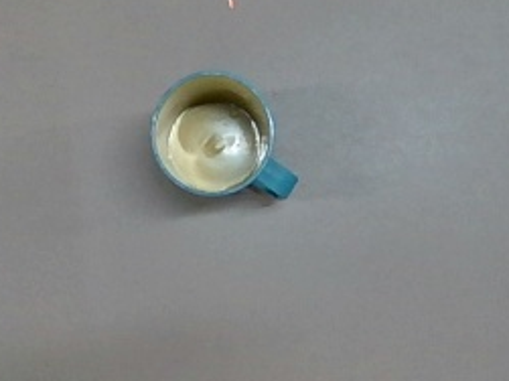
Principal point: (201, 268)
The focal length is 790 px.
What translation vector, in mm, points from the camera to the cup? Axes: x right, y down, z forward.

[8, -112, 613]

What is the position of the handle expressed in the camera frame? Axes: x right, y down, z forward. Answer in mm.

[55, -64, 594]

